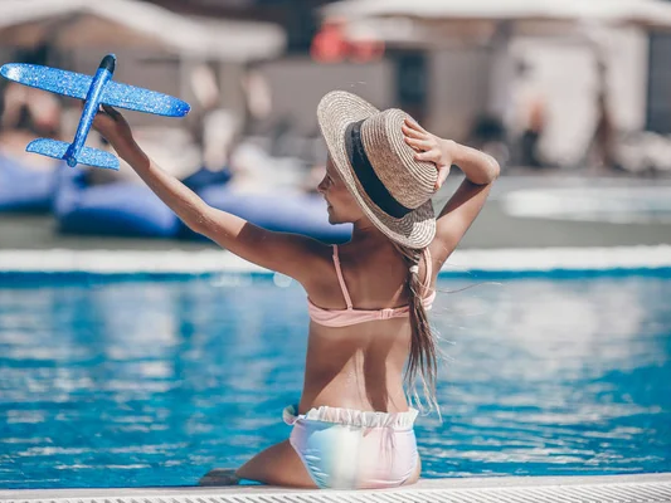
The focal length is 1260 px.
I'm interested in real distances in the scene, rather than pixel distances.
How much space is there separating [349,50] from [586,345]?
64.9 ft

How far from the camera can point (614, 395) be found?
641cm

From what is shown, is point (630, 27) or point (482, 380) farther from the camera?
point (630, 27)

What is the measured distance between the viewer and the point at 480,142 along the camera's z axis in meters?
21.7

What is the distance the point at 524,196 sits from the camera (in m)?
17.5

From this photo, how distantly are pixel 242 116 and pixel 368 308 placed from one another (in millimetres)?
24553

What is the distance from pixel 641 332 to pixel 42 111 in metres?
9.04

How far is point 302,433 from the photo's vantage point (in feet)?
11.6

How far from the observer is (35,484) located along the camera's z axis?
459cm

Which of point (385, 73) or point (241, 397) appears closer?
point (241, 397)

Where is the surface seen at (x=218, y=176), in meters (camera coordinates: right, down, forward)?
(-1.06, -0.68, 11.42)

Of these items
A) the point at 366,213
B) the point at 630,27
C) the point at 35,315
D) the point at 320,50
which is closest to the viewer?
the point at 366,213

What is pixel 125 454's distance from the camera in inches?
200

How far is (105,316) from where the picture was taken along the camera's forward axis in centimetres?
835

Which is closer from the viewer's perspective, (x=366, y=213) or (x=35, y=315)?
(x=366, y=213)

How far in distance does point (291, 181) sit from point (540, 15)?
201 inches

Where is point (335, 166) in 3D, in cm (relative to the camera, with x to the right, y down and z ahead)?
(0, -23, 340)

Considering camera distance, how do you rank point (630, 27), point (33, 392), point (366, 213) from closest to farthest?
point (366, 213) → point (33, 392) → point (630, 27)

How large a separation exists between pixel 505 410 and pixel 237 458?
148 cm

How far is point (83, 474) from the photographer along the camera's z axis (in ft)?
15.6

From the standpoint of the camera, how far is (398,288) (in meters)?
3.53

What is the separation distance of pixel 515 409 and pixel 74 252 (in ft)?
16.8

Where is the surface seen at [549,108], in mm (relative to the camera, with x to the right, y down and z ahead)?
(4107, -2742, 24281)
